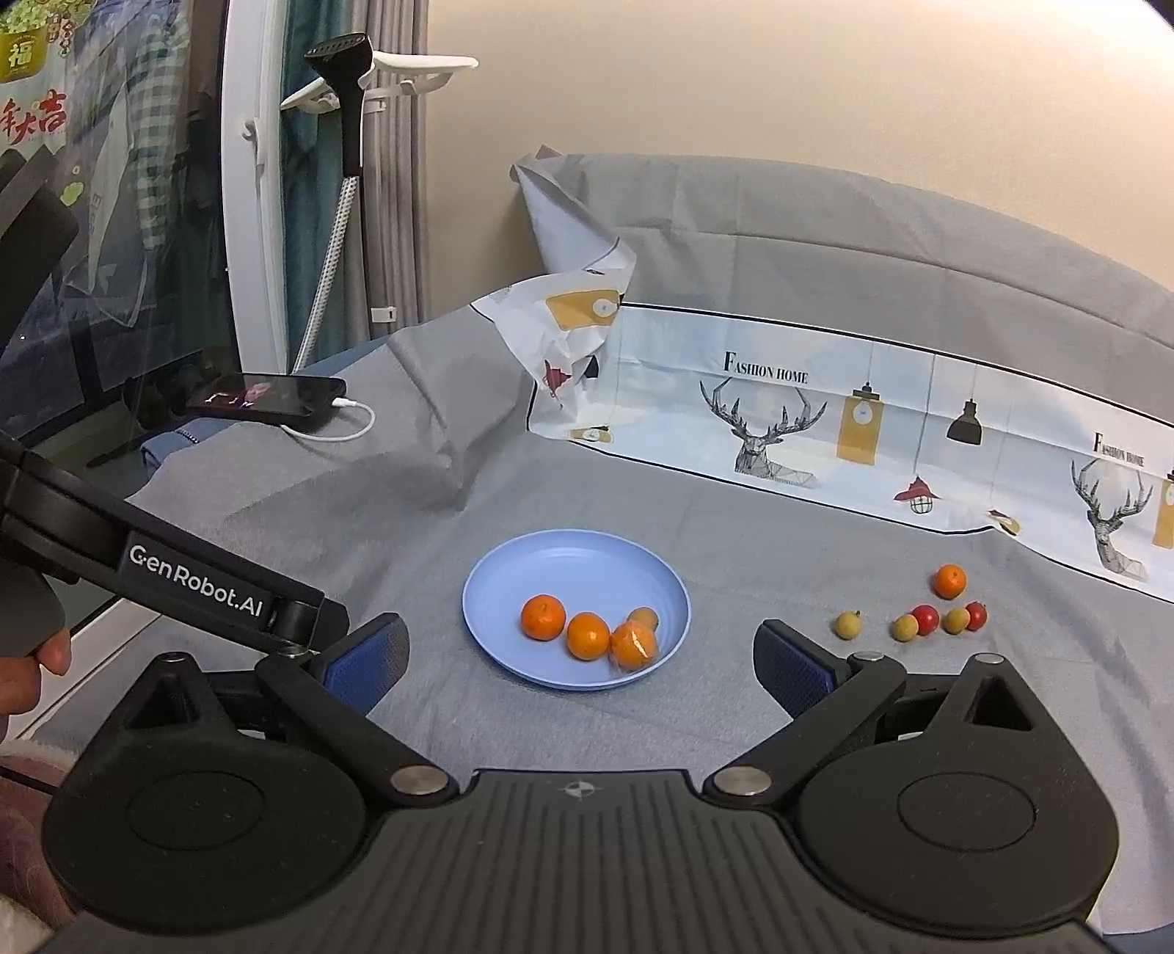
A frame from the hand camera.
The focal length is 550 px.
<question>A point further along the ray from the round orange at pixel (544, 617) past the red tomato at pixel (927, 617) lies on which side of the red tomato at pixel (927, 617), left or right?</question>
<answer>right</answer>
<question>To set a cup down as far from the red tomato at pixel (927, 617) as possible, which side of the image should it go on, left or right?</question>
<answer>left</answer>
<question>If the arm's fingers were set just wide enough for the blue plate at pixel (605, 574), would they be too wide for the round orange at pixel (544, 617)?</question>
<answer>yes</answer>
